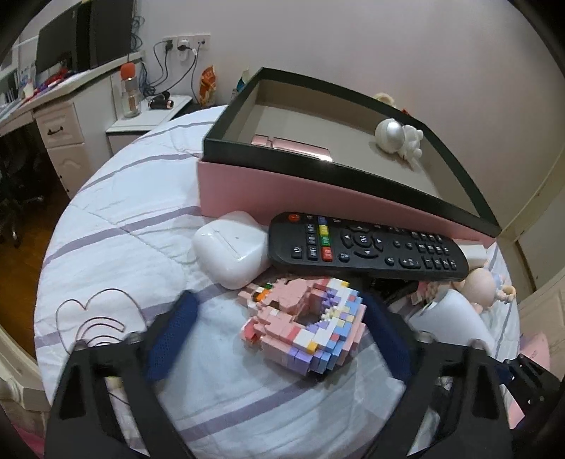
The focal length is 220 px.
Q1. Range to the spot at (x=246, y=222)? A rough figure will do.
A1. 0.13 m

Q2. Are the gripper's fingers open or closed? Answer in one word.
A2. Open

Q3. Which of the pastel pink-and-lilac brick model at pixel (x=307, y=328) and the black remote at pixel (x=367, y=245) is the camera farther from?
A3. The black remote

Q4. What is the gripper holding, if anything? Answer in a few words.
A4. Nothing.

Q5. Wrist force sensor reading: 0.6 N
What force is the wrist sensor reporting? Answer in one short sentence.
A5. The wrist sensor reports a force of 0.6 N.

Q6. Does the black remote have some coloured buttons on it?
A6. Yes, it does.

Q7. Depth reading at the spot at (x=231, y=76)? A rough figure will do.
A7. 0.84 m

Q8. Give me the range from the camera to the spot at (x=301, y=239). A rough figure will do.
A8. 0.12 m

